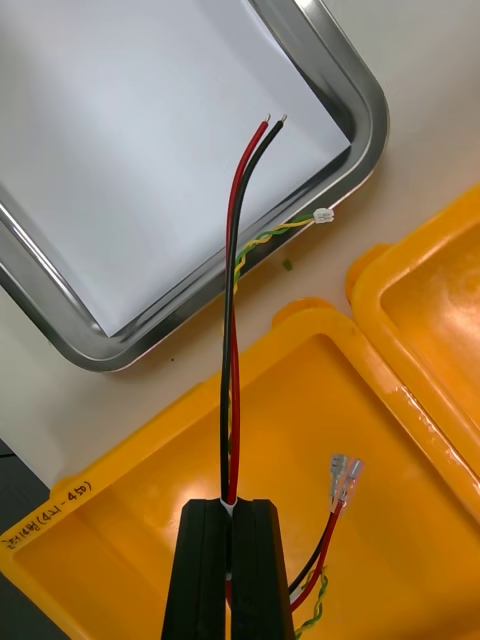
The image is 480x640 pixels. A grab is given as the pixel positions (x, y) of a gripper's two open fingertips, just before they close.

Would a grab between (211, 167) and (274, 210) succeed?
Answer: Yes

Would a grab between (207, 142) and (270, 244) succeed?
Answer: Yes

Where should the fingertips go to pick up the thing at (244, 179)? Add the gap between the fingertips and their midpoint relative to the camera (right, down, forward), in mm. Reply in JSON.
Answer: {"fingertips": [[200, 173], [284, 200]], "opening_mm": 47, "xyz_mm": [6, -70, 208]}

